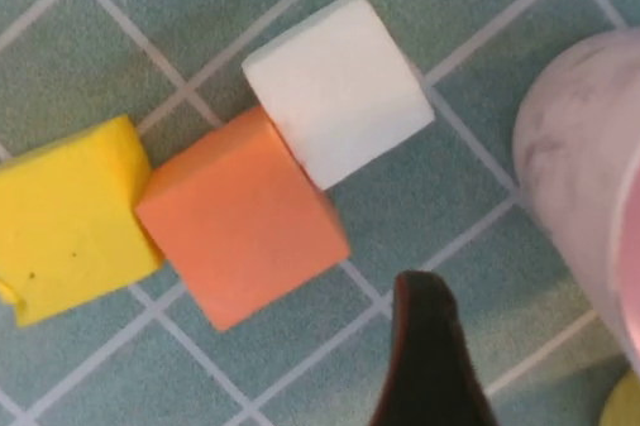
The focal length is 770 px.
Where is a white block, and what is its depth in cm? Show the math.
Position in the image: (333, 82)
Opposite edges: (297, 25), (379, 154)
Size in the image = √((379 − 297)² + (154 − 25)²) = 153 px
Physical size ≈ 3.5 cm
Distance from the camera = focal length × physical size ÷ size in the image = 770 × 3.5 ÷ 153 = 17.6 cm
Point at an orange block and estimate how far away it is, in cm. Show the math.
Position in the image: (232, 210)
Opposite edges: (173, 265), (305, 176)
Size in the image = √((305 − 173)² + (265 − 176)²) = 159 px
Physical size ≈ 3.5 cm
Distance from the camera = focal length × physical size ÷ size in the image = 770 × 3.5 ÷ 159 = 16.9 cm
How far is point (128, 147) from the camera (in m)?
0.18
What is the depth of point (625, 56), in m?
0.15
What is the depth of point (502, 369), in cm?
21.5
